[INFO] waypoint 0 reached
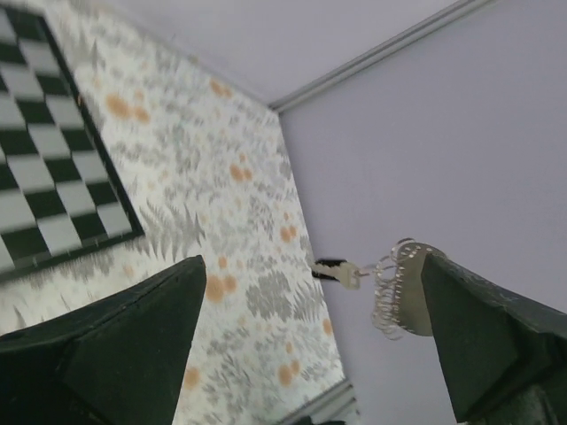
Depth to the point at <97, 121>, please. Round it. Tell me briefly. The point at <97, 121> sits 55 cm from the camera.
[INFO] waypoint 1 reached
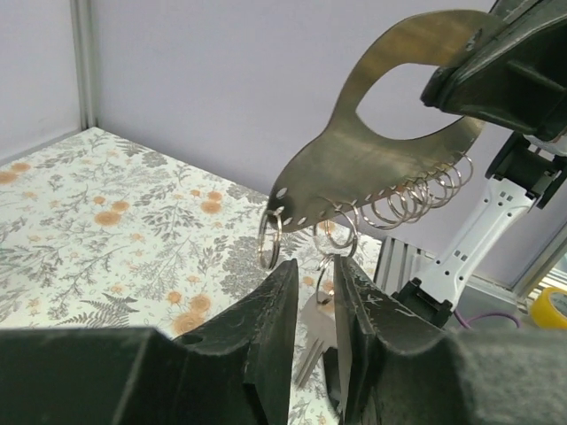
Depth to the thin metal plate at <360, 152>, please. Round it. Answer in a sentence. The thin metal plate at <360, 152> is at a depth of 13 cm.
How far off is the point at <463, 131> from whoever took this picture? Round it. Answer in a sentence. The point at <463, 131> appears at a camera distance of 17 cm.
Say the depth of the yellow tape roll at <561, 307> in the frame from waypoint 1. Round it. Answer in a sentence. The depth of the yellow tape roll at <561, 307> in the frame from waypoint 1 is 67 cm.
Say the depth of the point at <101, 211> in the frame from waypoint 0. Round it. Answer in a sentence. The camera sees the point at <101, 211> in the frame from waypoint 0 at a depth of 49 cm.
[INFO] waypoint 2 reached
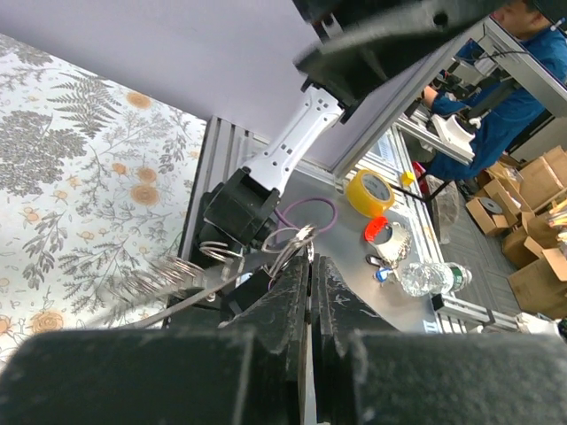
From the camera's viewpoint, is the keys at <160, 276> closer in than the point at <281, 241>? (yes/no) Yes.
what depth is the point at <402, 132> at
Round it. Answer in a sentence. Looking through the camera, the point at <402, 132> is about 125 cm away.
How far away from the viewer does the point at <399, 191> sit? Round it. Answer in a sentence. From where the picture was taken, the point at <399, 191> is about 97 cm away.
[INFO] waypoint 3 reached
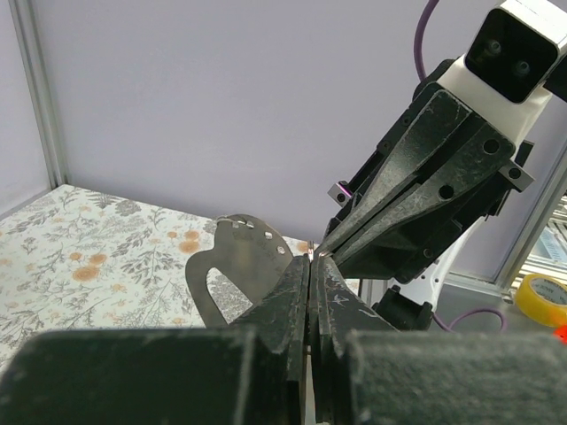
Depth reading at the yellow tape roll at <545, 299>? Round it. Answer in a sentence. Seen from the camera, the yellow tape roll at <545, 299> lies at a depth of 68 cm.
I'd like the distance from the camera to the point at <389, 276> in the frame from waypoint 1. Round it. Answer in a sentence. From where the picture was taken, the point at <389, 276> in the frame from waypoint 1 is about 71 cm away.
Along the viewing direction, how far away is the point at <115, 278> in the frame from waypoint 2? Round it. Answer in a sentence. The point at <115, 278> in the frame from waypoint 2 lies at roughly 48 cm from the camera.
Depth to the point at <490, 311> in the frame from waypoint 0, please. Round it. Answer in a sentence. The depth of the point at <490, 311> in the frame from waypoint 0 is 9 cm.
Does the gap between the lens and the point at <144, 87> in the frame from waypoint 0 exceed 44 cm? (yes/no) Yes.
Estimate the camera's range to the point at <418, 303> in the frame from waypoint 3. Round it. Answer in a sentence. The point at <418, 303> in the frame from waypoint 3 appears at a camera distance of 48 cm.
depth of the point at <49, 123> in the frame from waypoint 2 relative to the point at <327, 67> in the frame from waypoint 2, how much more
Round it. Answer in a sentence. Behind the point at <327, 67> in the frame from waypoint 2, at a greater camera distance, sits the point at <49, 123> in the frame from waypoint 2, by 41 cm.
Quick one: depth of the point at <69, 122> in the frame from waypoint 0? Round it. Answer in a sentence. The distance between the lens and the point at <69, 122> in the frame from waypoint 0 is 49 cm.
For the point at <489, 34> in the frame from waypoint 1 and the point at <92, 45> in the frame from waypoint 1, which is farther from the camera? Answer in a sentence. Depth comparison of the point at <489, 34> in the frame from waypoint 1 and the point at <92, 45> in the frame from waypoint 1: the farther is the point at <92, 45> in the frame from waypoint 1.
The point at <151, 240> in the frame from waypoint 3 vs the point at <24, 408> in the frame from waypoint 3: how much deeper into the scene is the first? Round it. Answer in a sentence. The extra depth of the point at <151, 240> in the frame from waypoint 3 over the point at <24, 408> in the frame from waypoint 3 is 75 cm.
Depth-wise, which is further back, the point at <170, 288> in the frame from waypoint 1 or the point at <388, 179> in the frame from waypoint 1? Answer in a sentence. As for the point at <170, 288> in the frame from waypoint 1 and the point at <388, 179> in the frame from waypoint 1, the farther away is the point at <170, 288> in the frame from waypoint 1.
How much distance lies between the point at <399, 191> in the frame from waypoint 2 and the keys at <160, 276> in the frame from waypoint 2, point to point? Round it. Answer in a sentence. The direct distance between the point at <399, 191> in the frame from waypoint 2 and the keys at <160, 276> in the frame from waypoint 2 works out to 66 cm.
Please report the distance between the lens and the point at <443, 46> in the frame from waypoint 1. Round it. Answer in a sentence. The point at <443, 46> in the frame from waypoint 1 appears at a camera distance of 12 cm.
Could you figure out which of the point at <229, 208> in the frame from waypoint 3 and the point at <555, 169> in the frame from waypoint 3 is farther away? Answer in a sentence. From the camera's viewpoint, the farther of the point at <229, 208> in the frame from waypoint 3 and the point at <555, 169> in the frame from waypoint 3 is the point at <229, 208> in the frame from waypoint 3.
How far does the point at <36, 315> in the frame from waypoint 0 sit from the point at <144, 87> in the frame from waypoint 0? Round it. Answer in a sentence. Going straight from the point at <144, 87> in the frame from waypoint 0 to the point at <36, 315> in the frame from waypoint 0 covers 40 cm.
